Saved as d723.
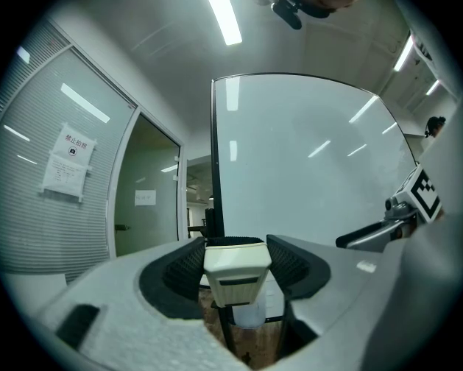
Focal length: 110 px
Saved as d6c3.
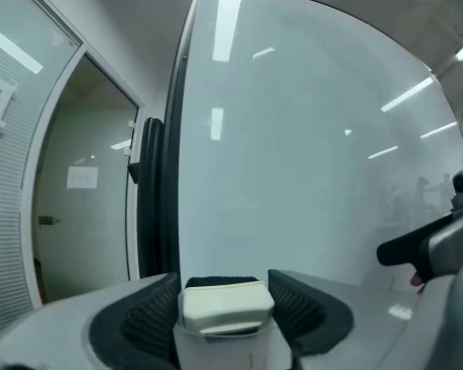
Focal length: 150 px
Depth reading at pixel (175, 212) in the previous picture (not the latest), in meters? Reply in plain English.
I'd estimate 1.489 m.
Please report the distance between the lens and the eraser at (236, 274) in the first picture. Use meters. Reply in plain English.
It's 0.064 m away.
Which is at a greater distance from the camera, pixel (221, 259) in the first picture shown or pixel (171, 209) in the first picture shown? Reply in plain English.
Pixel (171, 209) in the first picture shown is further.
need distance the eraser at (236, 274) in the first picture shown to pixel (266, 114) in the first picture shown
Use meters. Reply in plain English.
About 0.386 m, straight-line.
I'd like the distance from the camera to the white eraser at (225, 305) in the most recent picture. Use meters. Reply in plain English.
The white eraser at (225, 305) in the most recent picture sits about 0.060 m away.
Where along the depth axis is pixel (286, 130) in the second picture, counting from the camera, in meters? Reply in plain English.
0.160 m.
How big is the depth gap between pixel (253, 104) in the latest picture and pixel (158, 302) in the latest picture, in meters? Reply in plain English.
Close to 0.108 m.
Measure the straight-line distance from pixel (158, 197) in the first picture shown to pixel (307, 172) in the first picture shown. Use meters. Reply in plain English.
About 1.506 m apart.
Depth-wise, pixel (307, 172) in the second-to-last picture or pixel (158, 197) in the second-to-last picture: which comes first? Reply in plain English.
I'd say pixel (307, 172) in the second-to-last picture.
